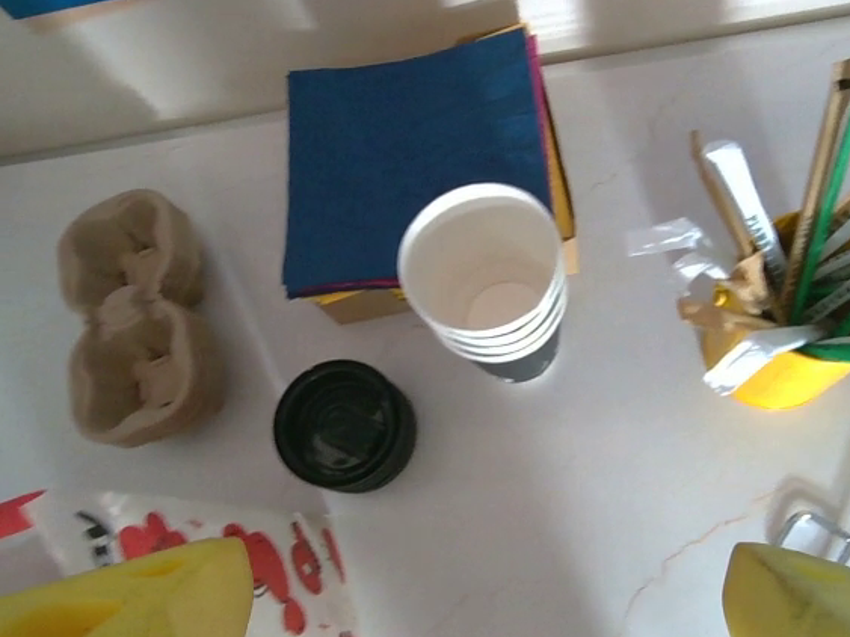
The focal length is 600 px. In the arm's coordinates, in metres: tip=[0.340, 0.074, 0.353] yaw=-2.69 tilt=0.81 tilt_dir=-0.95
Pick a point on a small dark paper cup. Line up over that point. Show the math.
Small dark paper cup: pixel (344, 426)
Spot straight below the gripper: (572, 562)
Error right in the picture ≈ -0.155 m
Error up in the picture ≈ 0.092 m
Picture right, in the arm's axes = (cos(yaw), sin(yaw)) = (cos(-2.69), sin(-2.69)) = (-0.900, -0.436)
Picture up, in the arm's axes = (-sin(yaw), cos(yaw)) = (0.436, -0.900)
Move = error right * picture right + error up * picture up = -0.155 * (-0.900, -0.436) + 0.092 * (0.436, -0.900) = (0.180, -0.015) m
New position = tip + move = (0.340, 0.074) + (0.180, -0.015) = (0.520, 0.059) m
Length of the move = sqrt(0.180^2 + (-0.015)^2) = 0.181 m
Lined up before the move (within 0.02 m)? 0.181 >= 0.02, so no
